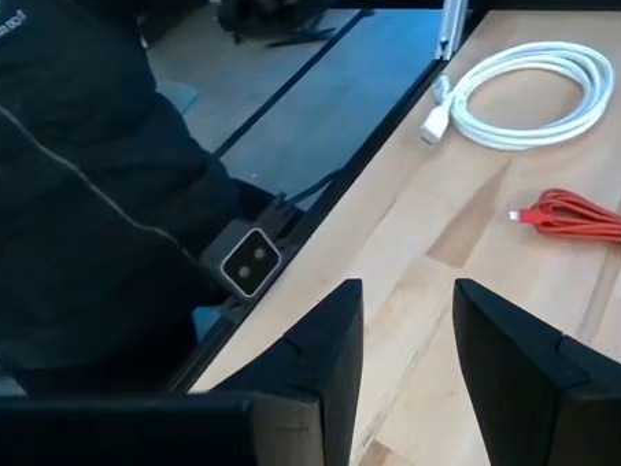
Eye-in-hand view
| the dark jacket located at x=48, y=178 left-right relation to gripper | left |
